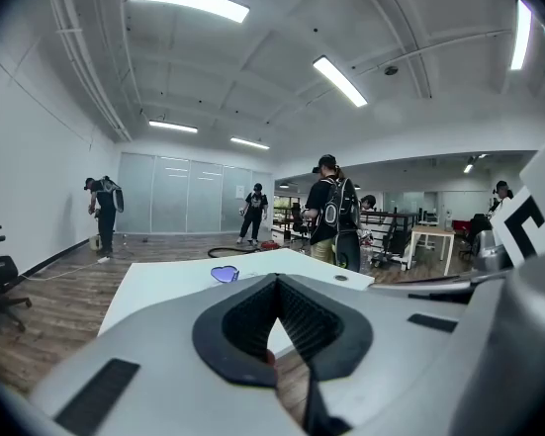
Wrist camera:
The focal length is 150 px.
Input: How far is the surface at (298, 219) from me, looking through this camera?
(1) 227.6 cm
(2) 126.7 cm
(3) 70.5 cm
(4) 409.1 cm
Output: (4) 409.1 cm
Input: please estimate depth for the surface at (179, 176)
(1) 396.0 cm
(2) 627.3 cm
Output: (1) 396.0 cm
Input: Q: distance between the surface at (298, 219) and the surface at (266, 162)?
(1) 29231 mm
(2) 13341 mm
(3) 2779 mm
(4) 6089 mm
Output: (3) 2779 mm
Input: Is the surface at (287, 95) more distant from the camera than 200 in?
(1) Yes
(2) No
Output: (2) No
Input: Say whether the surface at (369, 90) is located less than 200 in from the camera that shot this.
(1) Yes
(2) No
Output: (1) Yes
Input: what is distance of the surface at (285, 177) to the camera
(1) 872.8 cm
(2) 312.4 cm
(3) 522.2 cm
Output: (3) 522.2 cm
